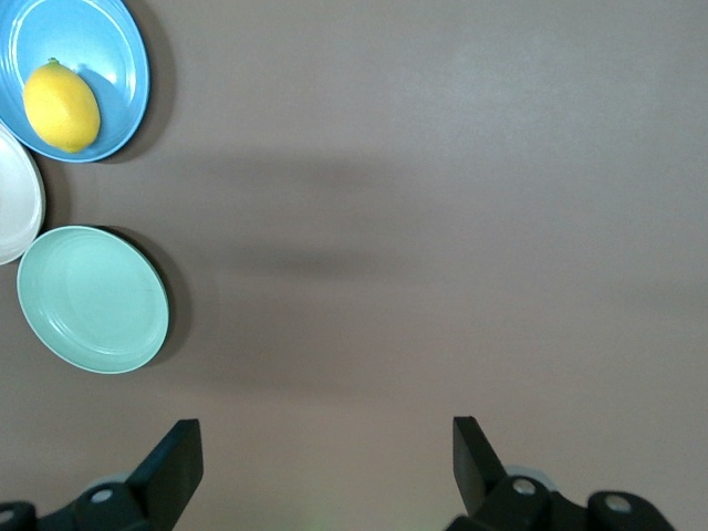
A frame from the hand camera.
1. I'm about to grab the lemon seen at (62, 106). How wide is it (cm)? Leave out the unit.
6.9
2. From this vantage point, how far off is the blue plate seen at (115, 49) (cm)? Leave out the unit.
45.5
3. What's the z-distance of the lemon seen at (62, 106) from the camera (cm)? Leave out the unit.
42.5
